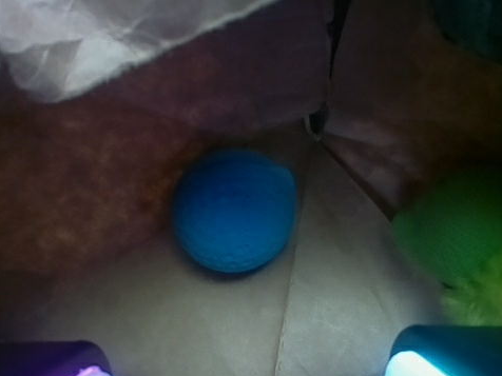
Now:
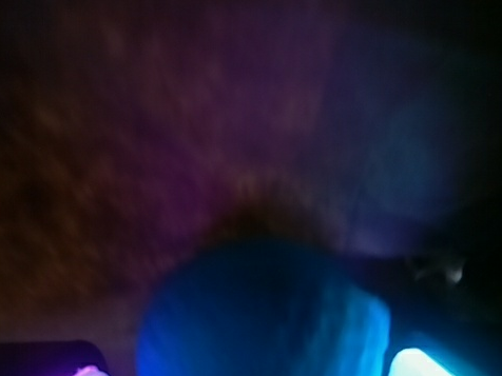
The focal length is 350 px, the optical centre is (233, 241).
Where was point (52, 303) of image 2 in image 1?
[107, 230]
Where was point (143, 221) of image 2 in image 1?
[140, 162]
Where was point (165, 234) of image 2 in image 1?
[154, 165]
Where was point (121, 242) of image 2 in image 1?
[133, 179]
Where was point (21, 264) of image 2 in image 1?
[83, 213]
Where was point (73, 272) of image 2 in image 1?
[112, 207]
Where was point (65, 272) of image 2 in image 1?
[108, 208]
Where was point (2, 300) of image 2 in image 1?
[79, 239]
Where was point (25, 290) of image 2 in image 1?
[90, 228]
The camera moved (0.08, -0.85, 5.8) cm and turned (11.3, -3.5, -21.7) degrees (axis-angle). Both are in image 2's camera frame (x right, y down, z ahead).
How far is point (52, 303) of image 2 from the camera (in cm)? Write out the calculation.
Same point in image 1: (107, 230)
Lens distortion: small
Corrected for the turn = (107, 230) rotated by (-11.3, 3.5, 21.7) degrees = (130, 256)
Disparity in x = 130 - 52 = 78 px
Pixels from centre = 130 - 233 = -103 px
Depth = (focal length · move right - pixels from centre · move ahead) / disparity = (350 · 0.08 - (-103) · 5.8) / 78 = (28 - (-597.4)) / 78 = 625.4 / 78 = 8.0 cm
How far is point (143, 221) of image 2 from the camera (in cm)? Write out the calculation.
Same point in image 1: (140, 162)
Lens distortion: small
Corrected for the turn = (140, 162) rotated by (-11.3, 3.5, 21.7) degrees = (186, 208)
Disparity in x = 186 - 143 = 43 px
Pixels from centre = 186 - 233 = -47 px
Depth = (focal length · move right - pixels from centre · move ahead) / disparity = (350 · 0.08 - (-47) · 5.8) / 43 = (28 - (-272.6)) / 43 = 300.6 / 43 = 7.0 cm
